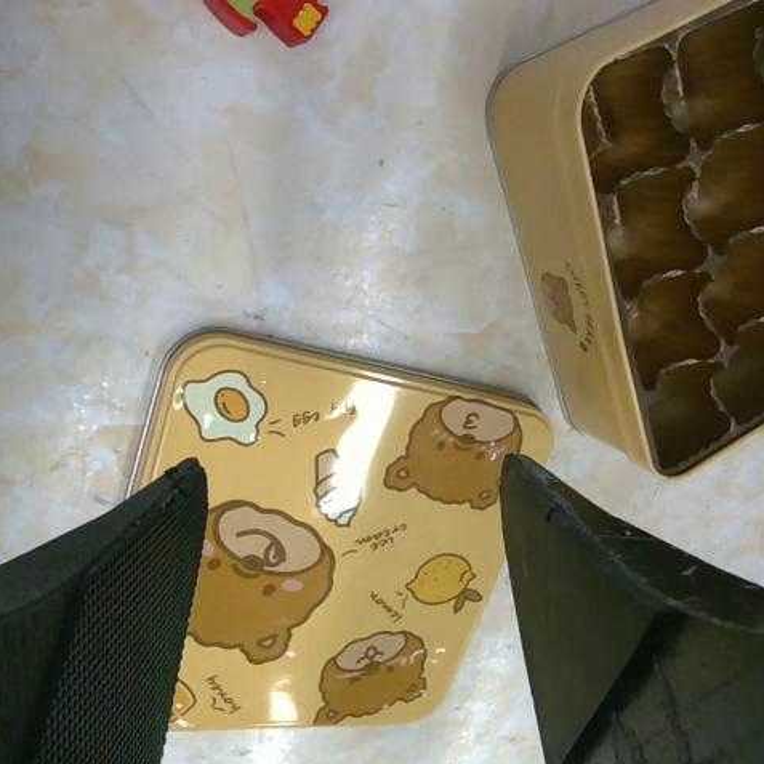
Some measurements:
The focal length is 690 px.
Q1. How far must the arm move sideways so the gripper is aligned with the yellow cartoon lid @ 349,449?
A1. 0.2 cm to the left.

Q2. how far till the fingertips are even with the yellow cartoon lid @ 349,449
A2. 8.7 cm.

